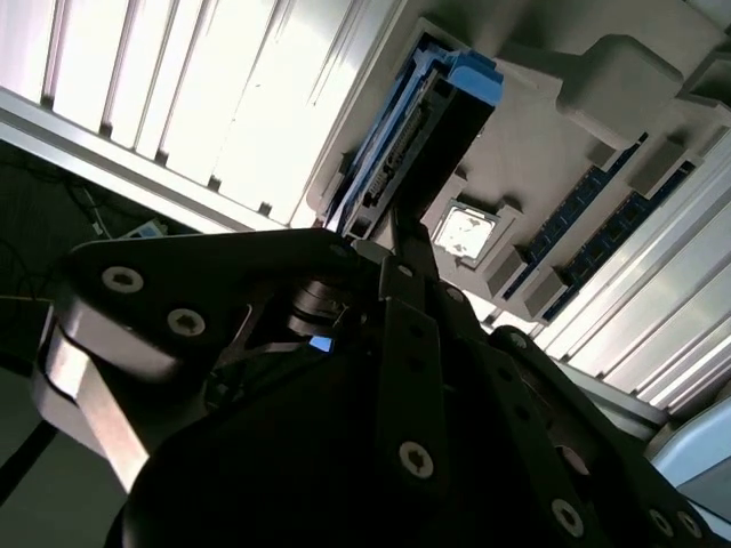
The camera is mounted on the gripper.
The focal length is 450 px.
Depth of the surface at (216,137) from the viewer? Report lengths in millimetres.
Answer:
308
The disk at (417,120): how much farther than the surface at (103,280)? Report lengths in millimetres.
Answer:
76
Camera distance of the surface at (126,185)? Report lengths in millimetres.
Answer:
326
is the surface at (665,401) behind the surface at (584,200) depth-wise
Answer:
Yes.
